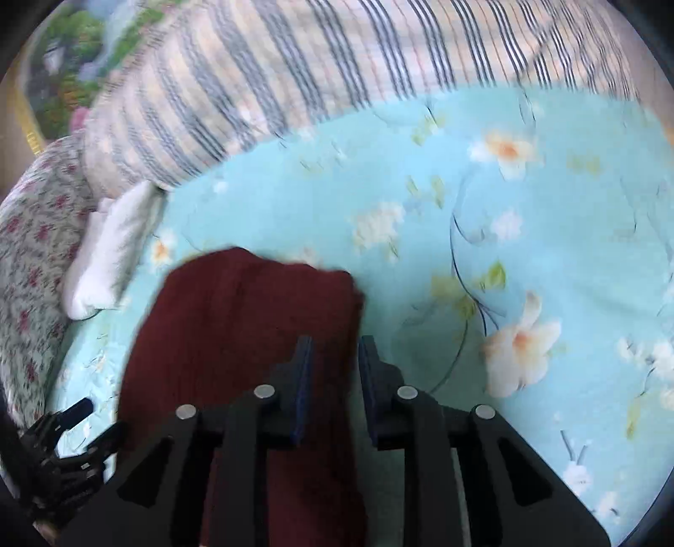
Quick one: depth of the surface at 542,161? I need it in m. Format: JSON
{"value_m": 0.202}
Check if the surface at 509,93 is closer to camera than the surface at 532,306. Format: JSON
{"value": false}
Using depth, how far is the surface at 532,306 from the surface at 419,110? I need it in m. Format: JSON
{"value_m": 0.323}
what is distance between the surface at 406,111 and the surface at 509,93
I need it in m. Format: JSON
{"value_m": 0.192}
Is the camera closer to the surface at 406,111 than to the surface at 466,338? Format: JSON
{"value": false}
